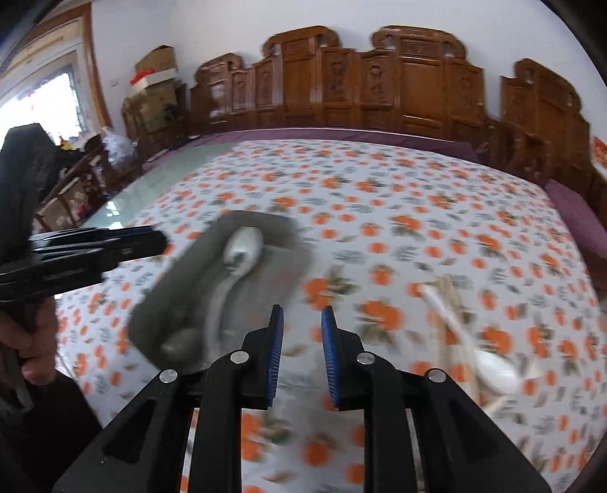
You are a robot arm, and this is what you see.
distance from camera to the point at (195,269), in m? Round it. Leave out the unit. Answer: 0.27
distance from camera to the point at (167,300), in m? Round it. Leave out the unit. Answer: 0.23
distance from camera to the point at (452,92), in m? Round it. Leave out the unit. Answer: 0.77
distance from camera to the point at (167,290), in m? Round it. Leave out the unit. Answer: 0.23
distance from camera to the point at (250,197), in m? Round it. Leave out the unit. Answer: 0.43
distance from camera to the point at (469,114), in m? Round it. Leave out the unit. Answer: 0.78
